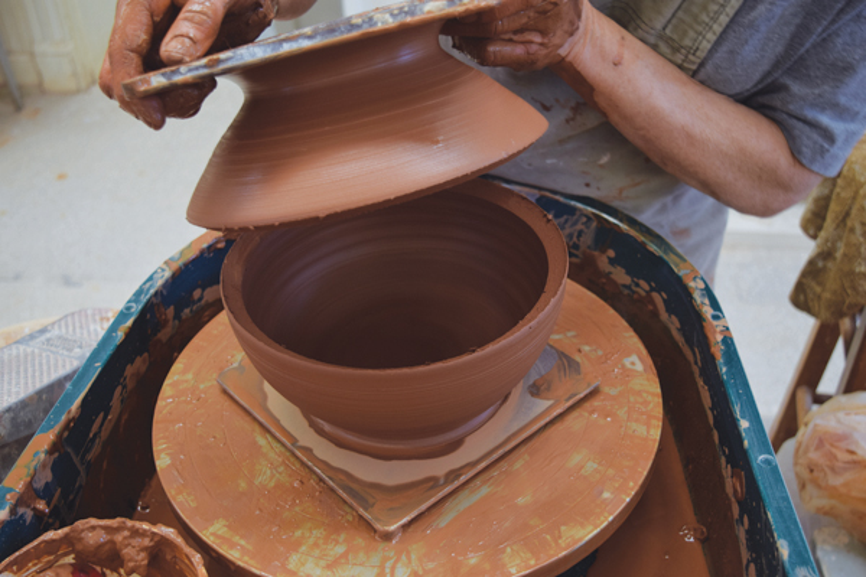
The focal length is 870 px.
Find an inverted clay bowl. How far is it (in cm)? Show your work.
Pixel: (357, 131)
Edge pixels: (204, 172), (513, 94)
Size in pixels = sqrt((513 - 204)^2 + (172 - 94)^2) = 319 px
Actual size ≈ 15.4 cm
Depth = focal length * actual size / size in pixels = 870 * 15.4 / 319 = 42.0 cm
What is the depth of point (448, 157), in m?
0.415
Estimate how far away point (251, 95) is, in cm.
43.9
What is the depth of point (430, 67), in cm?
43.7
